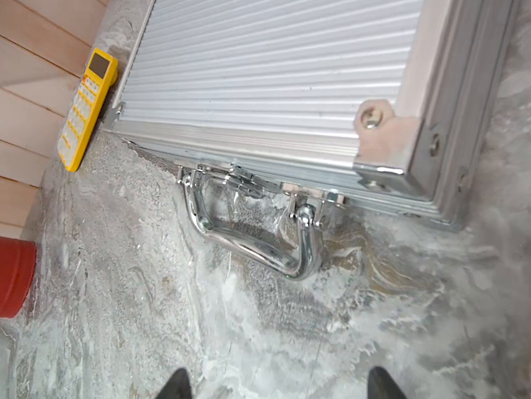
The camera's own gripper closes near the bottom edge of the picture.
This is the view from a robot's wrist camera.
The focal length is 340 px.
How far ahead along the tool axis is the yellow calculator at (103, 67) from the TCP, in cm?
36.7
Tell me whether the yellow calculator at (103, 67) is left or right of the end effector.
left
